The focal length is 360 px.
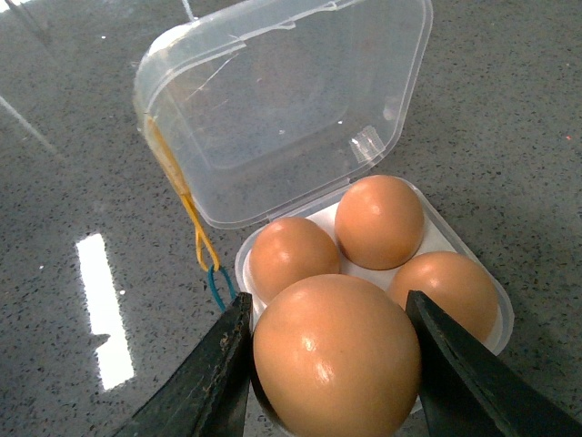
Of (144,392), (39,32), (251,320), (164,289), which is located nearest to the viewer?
(251,320)

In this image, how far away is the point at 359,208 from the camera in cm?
15.9

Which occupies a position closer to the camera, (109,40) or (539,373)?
(539,373)

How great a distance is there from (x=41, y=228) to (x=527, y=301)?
307mm

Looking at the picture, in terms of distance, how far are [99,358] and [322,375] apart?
171 millimetres

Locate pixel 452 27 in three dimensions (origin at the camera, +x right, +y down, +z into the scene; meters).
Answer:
(0.142, -0.173, 0.317)

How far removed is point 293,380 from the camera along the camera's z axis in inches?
3.00

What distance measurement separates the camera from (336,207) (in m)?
0.183

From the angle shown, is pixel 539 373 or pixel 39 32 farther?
pixel 39 32

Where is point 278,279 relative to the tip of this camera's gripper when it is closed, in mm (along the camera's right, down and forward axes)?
(-13, 1, 49)

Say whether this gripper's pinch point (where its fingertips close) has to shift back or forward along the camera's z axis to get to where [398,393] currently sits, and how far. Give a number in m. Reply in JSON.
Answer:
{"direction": "back", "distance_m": 0.025}

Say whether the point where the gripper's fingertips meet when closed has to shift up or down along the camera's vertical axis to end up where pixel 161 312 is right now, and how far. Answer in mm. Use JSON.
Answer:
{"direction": "down", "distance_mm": 29}

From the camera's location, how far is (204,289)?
0.210m

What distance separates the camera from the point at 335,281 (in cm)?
8.8

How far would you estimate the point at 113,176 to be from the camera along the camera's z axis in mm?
273

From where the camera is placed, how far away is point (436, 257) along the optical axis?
0.137m

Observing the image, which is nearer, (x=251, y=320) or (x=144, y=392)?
(x=251, y=320)

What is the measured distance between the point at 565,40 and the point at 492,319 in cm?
27.4

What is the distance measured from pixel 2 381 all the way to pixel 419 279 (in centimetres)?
22.7

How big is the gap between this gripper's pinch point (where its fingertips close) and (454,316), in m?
0.057

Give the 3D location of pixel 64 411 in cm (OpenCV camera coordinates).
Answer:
(-11.7, 9.7, 18.5)

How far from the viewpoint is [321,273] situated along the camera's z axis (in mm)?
151

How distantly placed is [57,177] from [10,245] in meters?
0.061

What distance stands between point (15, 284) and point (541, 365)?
0.302 metres

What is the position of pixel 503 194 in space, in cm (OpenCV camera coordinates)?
(12.7, -1.7, 21.6)

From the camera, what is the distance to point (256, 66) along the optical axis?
5.49 inches

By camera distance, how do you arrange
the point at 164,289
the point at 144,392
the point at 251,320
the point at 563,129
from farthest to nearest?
the point at 563,129, the point at 164,289, the point at 144,392, the point at 251,320
